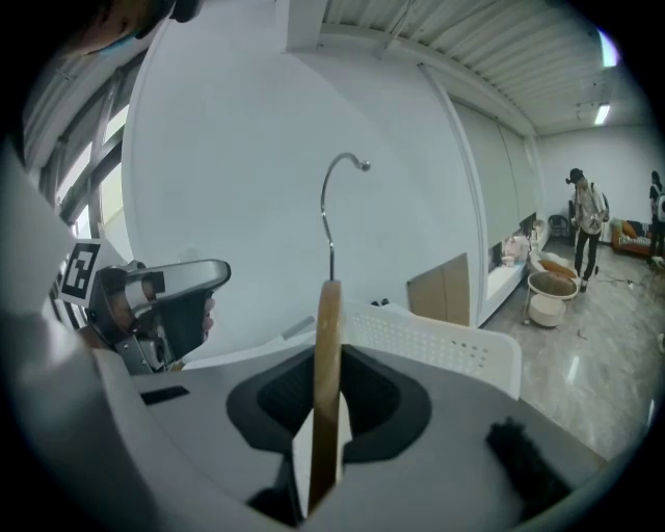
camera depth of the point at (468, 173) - 923 mm.
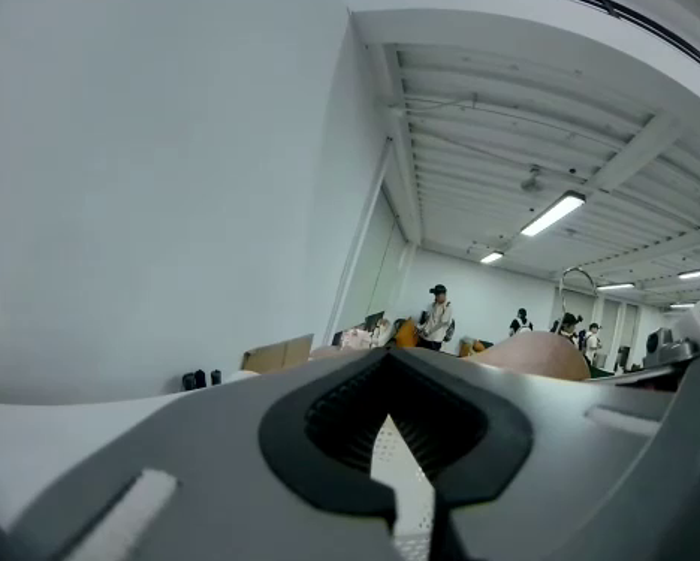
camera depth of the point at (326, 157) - 1047 mm.
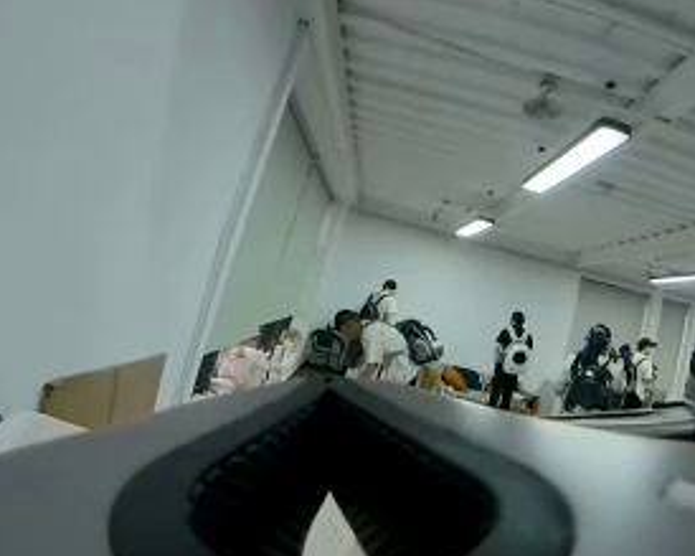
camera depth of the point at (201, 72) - 1033 mm.
